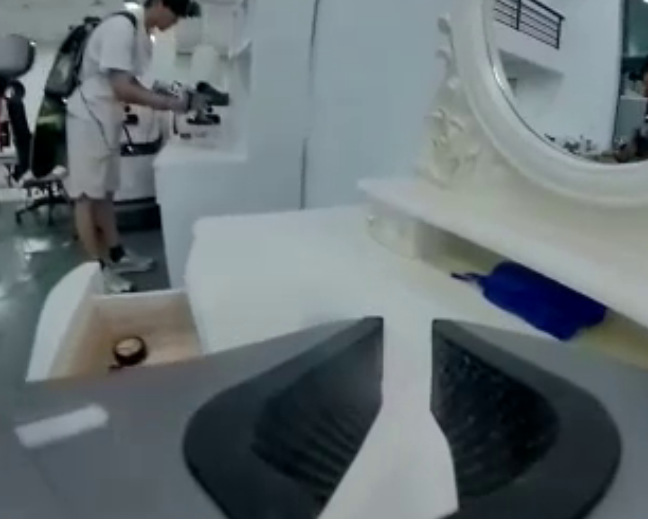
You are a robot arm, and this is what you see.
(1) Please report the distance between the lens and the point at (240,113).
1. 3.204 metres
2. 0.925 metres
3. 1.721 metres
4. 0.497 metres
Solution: 3
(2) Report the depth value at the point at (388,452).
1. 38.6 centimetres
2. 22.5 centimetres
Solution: 2
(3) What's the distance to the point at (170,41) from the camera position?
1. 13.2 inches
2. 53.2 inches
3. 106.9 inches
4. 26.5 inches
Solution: 3
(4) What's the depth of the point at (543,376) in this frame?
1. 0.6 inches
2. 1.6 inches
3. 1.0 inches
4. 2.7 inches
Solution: 4
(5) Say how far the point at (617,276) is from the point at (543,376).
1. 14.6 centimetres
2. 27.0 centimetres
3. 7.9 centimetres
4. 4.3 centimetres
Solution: 2
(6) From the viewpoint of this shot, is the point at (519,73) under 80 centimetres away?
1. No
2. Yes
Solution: 2
